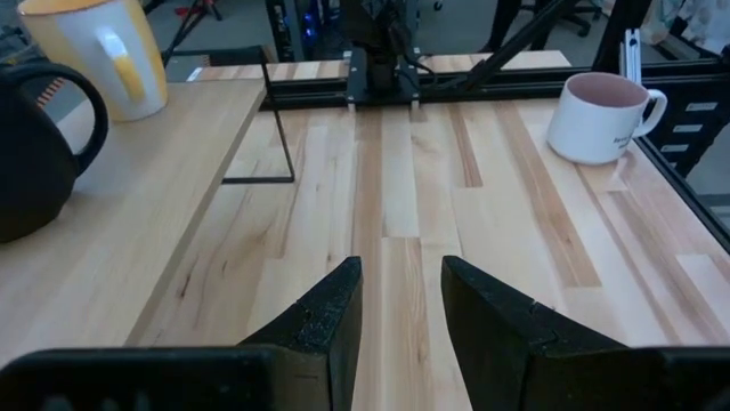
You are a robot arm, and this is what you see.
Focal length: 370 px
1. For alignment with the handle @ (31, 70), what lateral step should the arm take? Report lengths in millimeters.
left 229
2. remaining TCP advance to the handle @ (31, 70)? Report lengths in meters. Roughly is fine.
0.16
